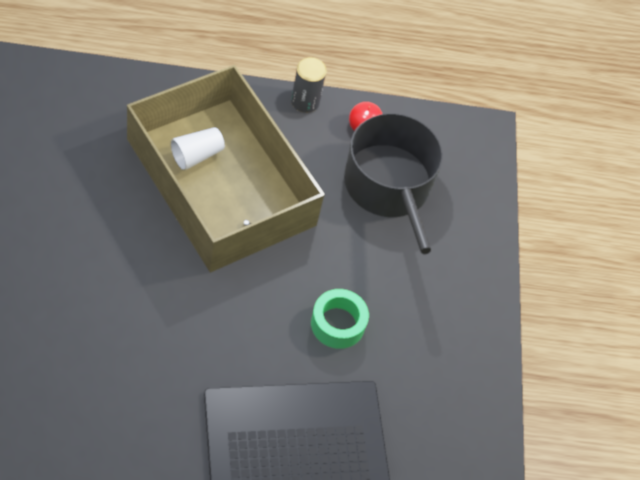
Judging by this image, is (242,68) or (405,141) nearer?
(405,141)

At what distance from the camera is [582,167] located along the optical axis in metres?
3.713

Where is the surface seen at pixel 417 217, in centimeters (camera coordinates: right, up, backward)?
(20.0, 4.6, -255.7)

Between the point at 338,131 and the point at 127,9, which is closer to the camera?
the point at 338,131

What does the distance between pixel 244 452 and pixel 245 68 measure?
1.660 meters

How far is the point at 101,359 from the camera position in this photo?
243.7cm

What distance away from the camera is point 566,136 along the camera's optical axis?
376.8 centimetres

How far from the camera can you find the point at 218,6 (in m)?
3.858

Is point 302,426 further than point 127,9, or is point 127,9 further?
point 127,9

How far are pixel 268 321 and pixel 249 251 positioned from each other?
0.160 meters

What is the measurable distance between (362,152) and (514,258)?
0.412 metres

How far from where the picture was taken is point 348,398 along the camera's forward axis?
245.1 centimetres

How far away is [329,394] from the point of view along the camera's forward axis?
245.0cm

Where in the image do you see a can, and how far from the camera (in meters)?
(308, 85), 2.740 meters

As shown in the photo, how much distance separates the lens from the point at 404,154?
2.797 metres

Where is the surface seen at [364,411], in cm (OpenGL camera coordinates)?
(8.7, -33.6, -244.0)

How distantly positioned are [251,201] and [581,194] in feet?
4.411

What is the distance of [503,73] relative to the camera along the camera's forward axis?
3.868 meters
